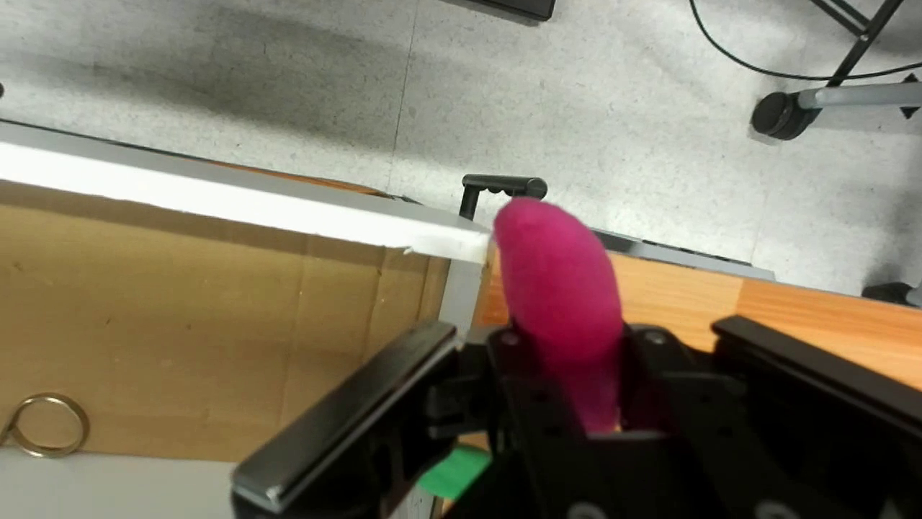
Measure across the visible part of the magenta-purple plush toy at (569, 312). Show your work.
True span ≈ 2.9 cm
Opposite edges: (514, 325), (620, 302)
Span in the image = sqrt((620 - 514)^2 + (325 - 302)^2) = 108 px
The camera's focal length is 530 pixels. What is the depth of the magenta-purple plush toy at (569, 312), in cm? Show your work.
Depth = focal length * true span / span in the image = 530 * 2.9 / 108 = 14.2 cm
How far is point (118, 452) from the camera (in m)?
0.28
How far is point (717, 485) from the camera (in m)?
0.07
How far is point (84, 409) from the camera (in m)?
0.27
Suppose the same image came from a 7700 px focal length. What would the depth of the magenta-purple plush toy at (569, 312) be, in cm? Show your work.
Depth = focal length * true span / span in the image = 7700 * 2.9 / 108 = 206.8 cm
